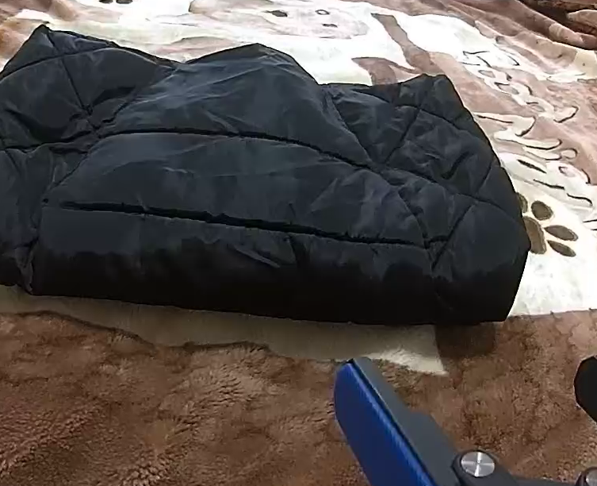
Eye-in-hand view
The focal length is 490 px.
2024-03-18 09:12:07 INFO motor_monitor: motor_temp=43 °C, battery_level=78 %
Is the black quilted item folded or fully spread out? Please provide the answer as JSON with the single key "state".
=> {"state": "folded"}
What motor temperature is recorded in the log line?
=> 43 °C
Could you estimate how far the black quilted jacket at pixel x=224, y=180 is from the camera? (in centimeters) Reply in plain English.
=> It's roughly 39.2 centimetres from the lens.
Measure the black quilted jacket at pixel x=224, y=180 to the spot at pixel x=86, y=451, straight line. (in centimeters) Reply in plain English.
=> Approximately 23.4 centimetres.
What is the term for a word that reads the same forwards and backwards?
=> Such a word is called a palindrome.
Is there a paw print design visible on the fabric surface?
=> Yes, a paw print design is visible on the fabric.
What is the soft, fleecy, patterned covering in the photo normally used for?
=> It is normally used to keep a person warm, especially in bed.
